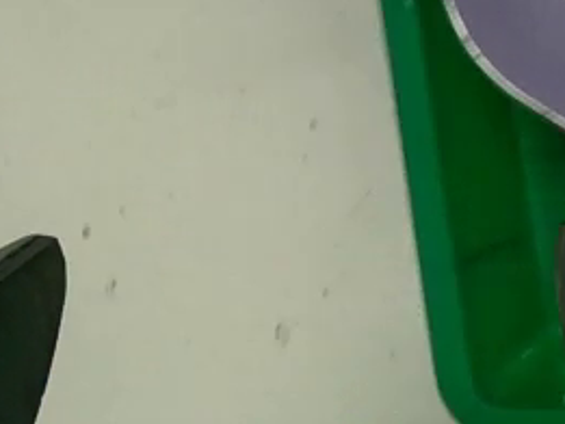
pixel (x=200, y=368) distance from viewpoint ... 36.3 centimetres
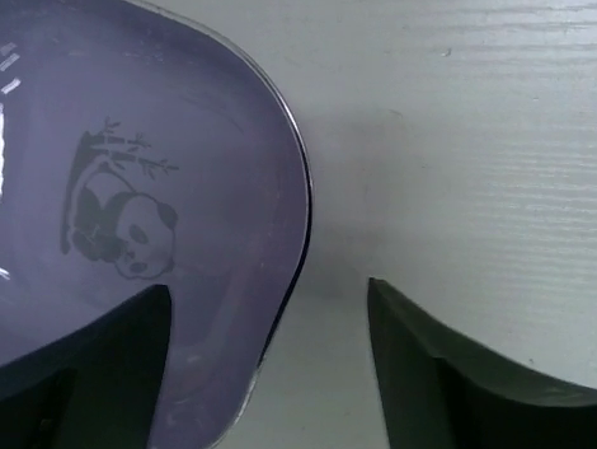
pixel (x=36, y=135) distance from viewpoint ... 18.1 centimetres
